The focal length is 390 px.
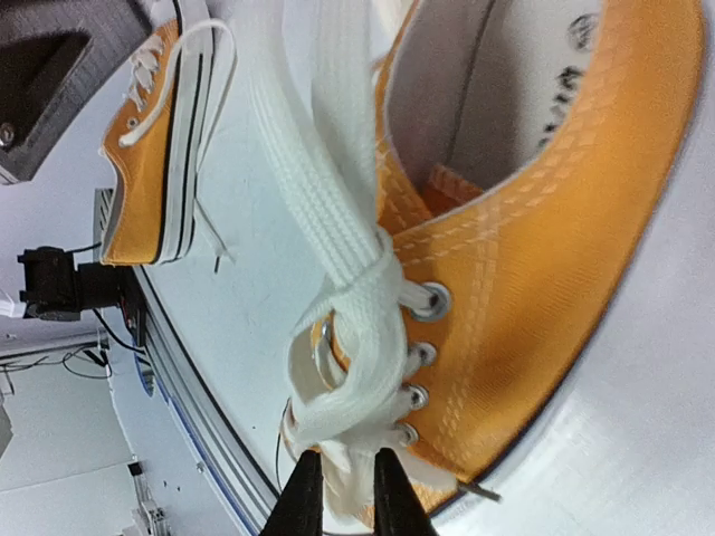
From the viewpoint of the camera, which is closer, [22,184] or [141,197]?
[141,197]

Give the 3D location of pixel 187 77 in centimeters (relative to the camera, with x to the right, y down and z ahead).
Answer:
(-12.3, -14.5, 25.1)

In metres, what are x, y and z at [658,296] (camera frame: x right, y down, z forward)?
(0.089, 0.008, 0.086)

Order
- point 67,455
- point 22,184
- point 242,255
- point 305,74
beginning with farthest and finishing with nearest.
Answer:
point 67,455 → point 22,184 → point 242,255 → point 305,74

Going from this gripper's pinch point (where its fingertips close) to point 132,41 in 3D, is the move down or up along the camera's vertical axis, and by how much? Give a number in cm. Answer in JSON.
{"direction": "up", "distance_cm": 10.5}

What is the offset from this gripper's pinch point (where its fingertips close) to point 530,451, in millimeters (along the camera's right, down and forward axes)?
(63, 15, 24)

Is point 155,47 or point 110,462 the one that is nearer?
point 155,47

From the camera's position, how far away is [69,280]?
0.381m

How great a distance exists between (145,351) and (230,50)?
363 mm

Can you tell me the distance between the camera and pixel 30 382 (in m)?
1.031

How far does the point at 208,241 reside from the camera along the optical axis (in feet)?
0.925

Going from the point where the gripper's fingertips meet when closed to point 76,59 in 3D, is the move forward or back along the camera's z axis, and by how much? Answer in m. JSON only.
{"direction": "back", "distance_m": 0.025}

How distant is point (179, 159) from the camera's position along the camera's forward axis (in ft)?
0.895

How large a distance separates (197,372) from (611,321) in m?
0.331

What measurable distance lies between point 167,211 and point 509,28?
265mm

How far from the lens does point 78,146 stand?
0.475 m

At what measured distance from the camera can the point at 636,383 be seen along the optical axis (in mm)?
92

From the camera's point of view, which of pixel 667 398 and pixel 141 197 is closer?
pixel 667 398

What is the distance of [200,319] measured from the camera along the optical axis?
1.020ft

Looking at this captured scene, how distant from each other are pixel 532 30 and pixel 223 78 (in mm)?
216

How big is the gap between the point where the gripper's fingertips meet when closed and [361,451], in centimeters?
0.3

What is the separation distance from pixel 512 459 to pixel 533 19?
157 millimetres

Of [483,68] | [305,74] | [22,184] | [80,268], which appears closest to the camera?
[483,68]

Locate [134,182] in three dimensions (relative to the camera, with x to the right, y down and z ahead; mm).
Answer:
(-168, -67, 265)

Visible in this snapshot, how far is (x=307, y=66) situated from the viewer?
0.183m

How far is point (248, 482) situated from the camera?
0.259 meters

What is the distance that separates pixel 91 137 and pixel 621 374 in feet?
2.172
